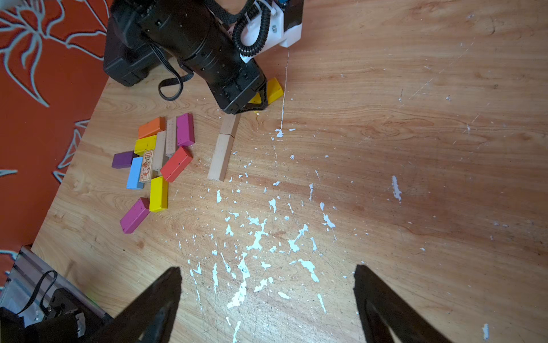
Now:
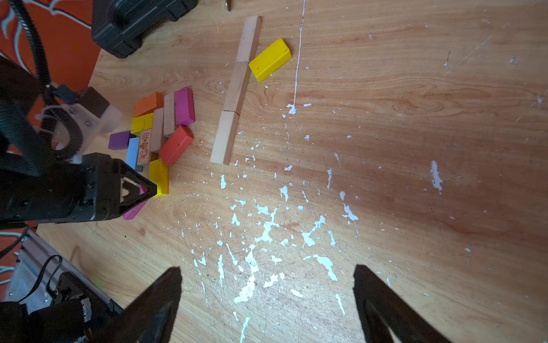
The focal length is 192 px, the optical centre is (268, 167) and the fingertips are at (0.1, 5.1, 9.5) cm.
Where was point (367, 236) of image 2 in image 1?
[343, 240]
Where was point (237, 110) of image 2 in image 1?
[232, 133]
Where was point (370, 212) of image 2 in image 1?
[344, 220]
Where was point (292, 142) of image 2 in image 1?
[279, 161]
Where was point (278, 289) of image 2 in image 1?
[268, 292]
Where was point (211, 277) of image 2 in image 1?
[205, 285]
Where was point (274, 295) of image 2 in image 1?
[263, 298]
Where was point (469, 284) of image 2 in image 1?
[425, 278]
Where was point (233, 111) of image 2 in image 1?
[228, 134]
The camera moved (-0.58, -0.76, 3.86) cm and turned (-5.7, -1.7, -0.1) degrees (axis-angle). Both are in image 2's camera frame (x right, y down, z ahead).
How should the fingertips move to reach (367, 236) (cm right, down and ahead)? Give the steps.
In image 1: (343, 240)
Lens distortion: small
Corrected for the turn = (343, 240) rotated by (5.7, 1.7, 0.1) degrees = (347, 220)
Disparity in x = 347 - 367 = -20 px
Pixels from centre = 347 - 268 = 79 px
Depth = (focal length · move right - pixels from centre · move ahead) / disparity = (192 · (-0.58) - 79 · 3.86) / (-20) = (-111.36 - 304.94) / (-20) = -416.3 / (-20) = 20.8 cm
Right of the camera ≈ 10.8 cm
Down from the camera ≈ 7.0 cm
From the fingertips = (right, down, depth) - fingertips = (10.8, 7.0, 20.8) - (0.1, 5.1, 9.5) = (10.7, 1.9, 11.3) cm
Between the fingers? no
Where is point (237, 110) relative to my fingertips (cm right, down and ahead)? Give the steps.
In image 1: (232, 133)
Lens distortion: small
Corrected for the turn = (232, 133) rotated by (5.7, 1.7, 0.1) degrees = (237, 113)
Disparity in y = 113 - 110 = 3 px, too small to triangulate
Depth ≈ 29.3 cm
Right of the camera ≈ -4.8 cm
Down from the camera ≈ -8.1 cm
From the fingertips = (right, down, depth) - fingertips = (-4.8, -8.1, 29.3) - (0.1, 5.1, 9.5) = (-4.9, -13.2, 19.8) cm
Between the fingers? no
